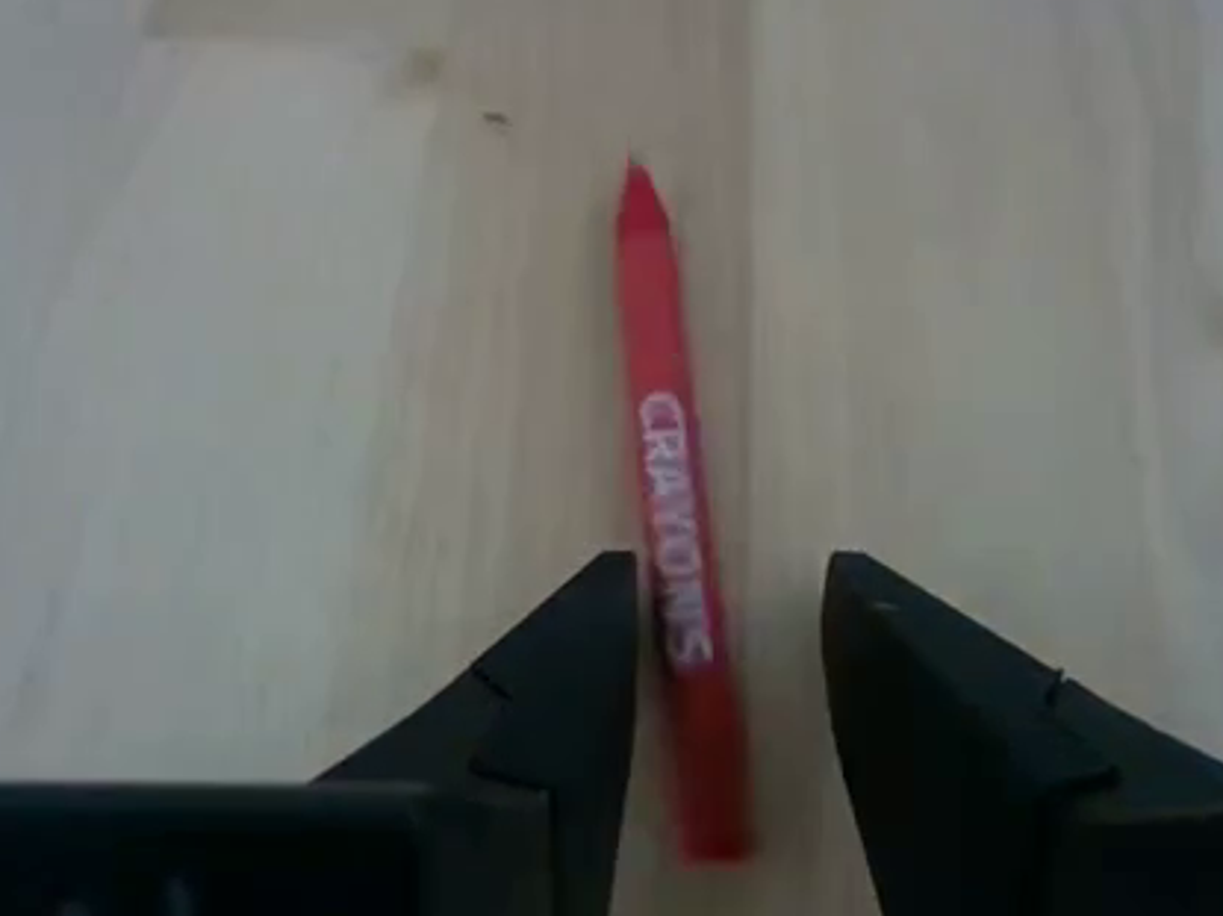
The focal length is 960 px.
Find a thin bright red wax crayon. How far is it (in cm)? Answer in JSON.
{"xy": [685, 599], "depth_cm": 10.9}
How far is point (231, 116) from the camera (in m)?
0.141
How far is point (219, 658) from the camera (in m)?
0.112
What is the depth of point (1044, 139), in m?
0.138
